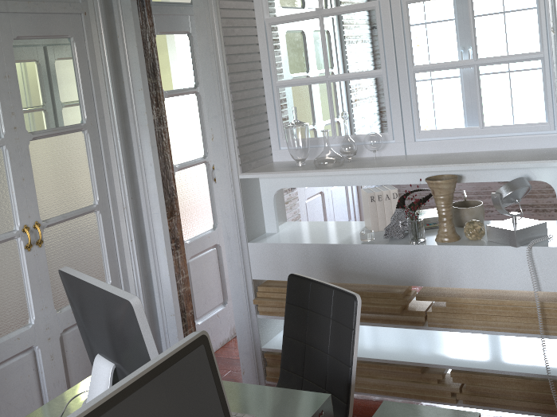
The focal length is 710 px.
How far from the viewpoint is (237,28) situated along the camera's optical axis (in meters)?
3.45

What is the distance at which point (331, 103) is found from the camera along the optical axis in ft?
11.5

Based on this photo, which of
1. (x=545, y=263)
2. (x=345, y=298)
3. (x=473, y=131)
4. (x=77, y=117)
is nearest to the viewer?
(x=345, y=298)

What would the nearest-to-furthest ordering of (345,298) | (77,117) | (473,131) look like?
1. (345,298)
2. (473,131)
3. (77,117)

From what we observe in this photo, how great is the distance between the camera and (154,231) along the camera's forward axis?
3.79 meters

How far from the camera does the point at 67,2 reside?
3.36 meters

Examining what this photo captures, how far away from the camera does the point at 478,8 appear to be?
3.09 m

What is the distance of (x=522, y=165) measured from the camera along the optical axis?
2827mm

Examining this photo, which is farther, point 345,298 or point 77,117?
point 77,117

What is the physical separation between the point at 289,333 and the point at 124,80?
169 cm

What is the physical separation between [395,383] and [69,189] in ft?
5.87

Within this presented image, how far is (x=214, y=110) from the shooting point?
3.44 metres

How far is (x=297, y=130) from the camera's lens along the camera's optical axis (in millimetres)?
3396

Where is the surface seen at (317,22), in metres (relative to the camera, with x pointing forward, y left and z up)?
(3.47, -0.20, 0.93)

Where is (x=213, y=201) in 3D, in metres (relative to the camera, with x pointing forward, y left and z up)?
(4.49, 0.41, 0.04)

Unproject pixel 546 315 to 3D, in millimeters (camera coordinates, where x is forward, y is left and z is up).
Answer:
(2930, -1091, -433)

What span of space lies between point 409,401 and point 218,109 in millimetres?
1712

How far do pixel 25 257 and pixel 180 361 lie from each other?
2.10 meters

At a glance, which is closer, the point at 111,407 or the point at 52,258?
the point at 111,407

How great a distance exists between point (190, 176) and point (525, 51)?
82.7 inches

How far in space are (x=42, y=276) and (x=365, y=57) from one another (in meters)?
1.83

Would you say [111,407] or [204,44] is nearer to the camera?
[111,407]

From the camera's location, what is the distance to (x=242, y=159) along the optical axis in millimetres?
3467
